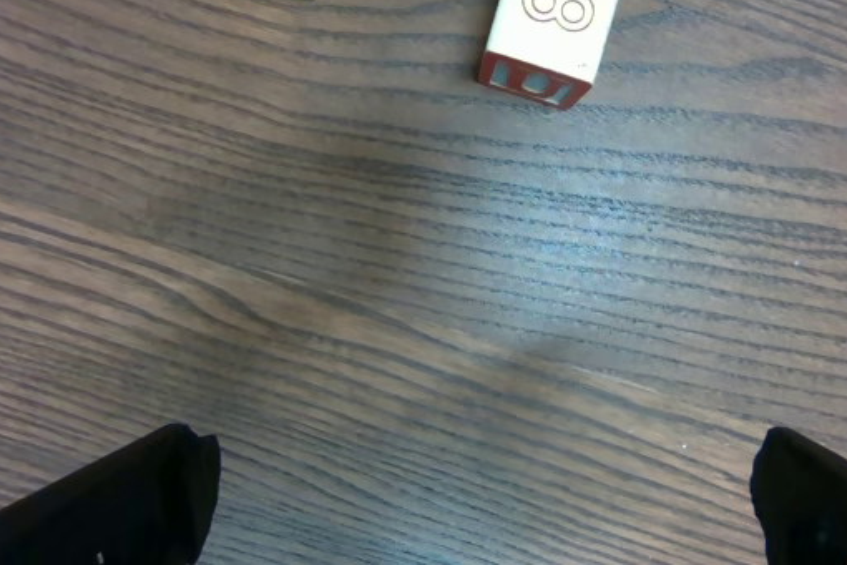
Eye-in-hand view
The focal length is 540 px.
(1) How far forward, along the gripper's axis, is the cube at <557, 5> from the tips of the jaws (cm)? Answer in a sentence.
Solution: Counting only the direction the gripper points, the cube at <557, 5> is ahead of the jaw tips by 8.4 centimeters.
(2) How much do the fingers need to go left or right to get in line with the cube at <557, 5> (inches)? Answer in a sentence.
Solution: Lining my fingers up with the cube at <557, 5> takes a sideways move of 1.0 inches to the right.
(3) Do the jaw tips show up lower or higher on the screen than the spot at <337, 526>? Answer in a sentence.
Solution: In the photo, the jaw tips appear higher than the spot at <337, 526>.
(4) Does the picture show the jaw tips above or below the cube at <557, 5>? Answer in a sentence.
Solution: In the picture, the jaw tips are below the cube at <557, 5>.
